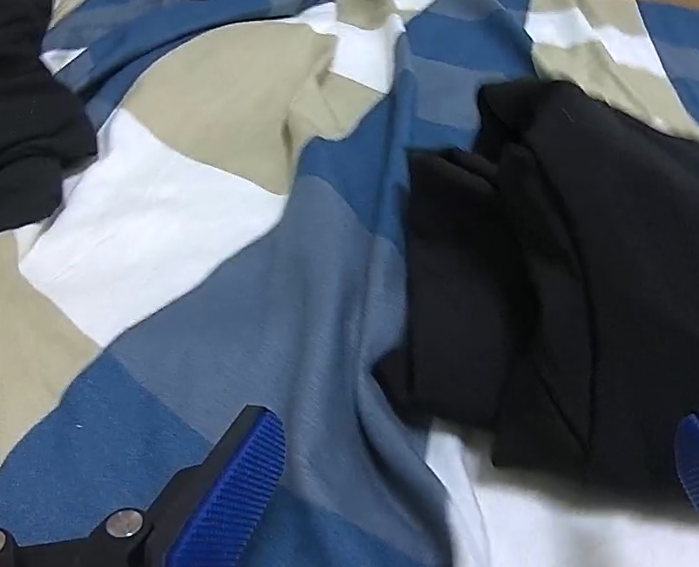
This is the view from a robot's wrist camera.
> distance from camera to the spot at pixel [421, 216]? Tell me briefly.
0.210 meters.
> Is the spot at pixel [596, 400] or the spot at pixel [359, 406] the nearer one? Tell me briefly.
Pretty sure it's the spot at pixel [596, 400].
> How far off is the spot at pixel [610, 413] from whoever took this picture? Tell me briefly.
About 0.134 meters from the camera.
